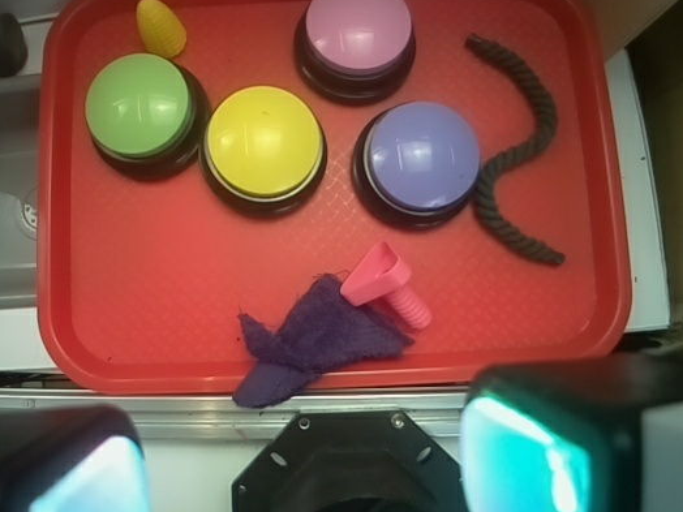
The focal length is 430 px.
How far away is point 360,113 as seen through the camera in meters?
0.315

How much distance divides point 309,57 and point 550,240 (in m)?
0.215

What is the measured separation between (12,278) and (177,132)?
0.161 m

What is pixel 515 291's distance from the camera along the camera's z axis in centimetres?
31.0

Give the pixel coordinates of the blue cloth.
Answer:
(313, 339)

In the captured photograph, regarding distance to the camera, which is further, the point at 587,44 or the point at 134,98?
the point at 587,44

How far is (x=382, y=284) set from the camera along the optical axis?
0.264m

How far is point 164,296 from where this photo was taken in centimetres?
28.7

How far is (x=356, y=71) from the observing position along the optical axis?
0.956ft

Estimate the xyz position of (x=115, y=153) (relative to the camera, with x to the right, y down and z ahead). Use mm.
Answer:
(-149, -69, 275)

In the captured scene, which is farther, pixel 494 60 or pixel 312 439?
pixel 494 60

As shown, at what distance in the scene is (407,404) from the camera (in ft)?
0.932

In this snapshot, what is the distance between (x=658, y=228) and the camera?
1.100 feet

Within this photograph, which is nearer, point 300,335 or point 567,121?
point 300,335

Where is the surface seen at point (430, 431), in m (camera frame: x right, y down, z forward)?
(0.060, 0.117, 0.282)

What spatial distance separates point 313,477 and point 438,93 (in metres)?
0.275

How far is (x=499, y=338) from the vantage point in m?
0.305

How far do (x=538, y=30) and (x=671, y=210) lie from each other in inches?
6.88
